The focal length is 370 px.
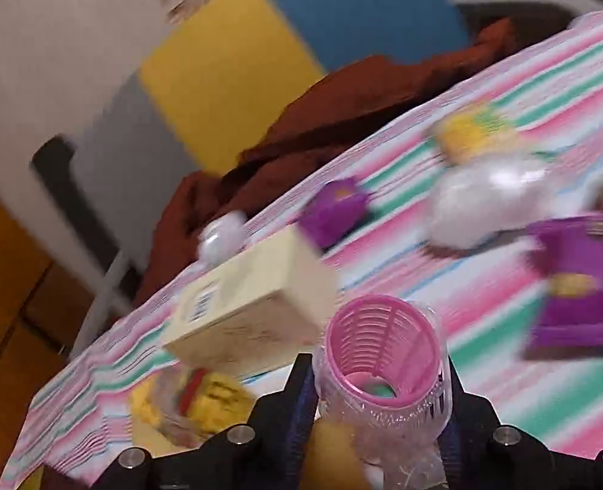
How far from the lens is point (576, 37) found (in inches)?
10.26

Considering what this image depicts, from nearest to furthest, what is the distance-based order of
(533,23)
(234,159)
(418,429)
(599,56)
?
(418,429) → (599,56) → (533,23) → (234,159)

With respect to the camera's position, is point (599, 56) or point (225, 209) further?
point (225, 209)

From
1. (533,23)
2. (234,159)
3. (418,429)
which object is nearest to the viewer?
(418,429)

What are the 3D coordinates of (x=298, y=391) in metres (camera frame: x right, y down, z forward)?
(-0.002, 0.041, 0.099)

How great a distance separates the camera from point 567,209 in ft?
0.50

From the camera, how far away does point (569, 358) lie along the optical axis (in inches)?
4.21

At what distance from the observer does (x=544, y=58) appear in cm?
26.4

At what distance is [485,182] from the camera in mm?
161

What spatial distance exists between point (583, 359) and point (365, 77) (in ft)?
1.49

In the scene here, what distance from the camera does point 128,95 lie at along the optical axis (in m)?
0.87

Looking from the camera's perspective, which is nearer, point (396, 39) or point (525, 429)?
point (525, 429)

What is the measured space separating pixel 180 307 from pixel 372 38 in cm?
79.1

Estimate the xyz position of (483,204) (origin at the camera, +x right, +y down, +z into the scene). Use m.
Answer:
(0.086, -0.020, 0.162)

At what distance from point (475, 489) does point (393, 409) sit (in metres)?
0.03

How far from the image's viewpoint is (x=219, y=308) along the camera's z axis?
19.2 cm

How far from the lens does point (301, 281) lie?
0.18m

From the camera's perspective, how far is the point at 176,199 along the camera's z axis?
0.59m

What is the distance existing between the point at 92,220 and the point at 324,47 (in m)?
0.87

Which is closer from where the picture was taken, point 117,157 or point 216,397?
point 216,397

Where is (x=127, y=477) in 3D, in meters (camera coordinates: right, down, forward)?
(-0.043, 0.051, 0.066)

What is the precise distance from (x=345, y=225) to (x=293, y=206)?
0.344ft

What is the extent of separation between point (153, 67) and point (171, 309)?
0.75 metres
